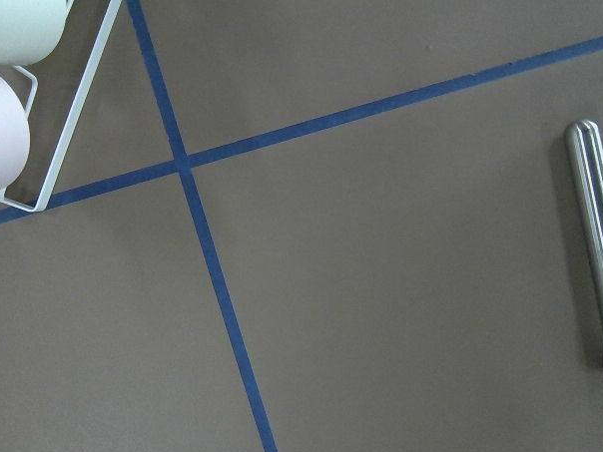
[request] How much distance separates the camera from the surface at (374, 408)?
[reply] 37.4 cm
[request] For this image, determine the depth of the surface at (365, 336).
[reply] 37.0 cm
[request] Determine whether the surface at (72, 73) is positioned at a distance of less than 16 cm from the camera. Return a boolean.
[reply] false
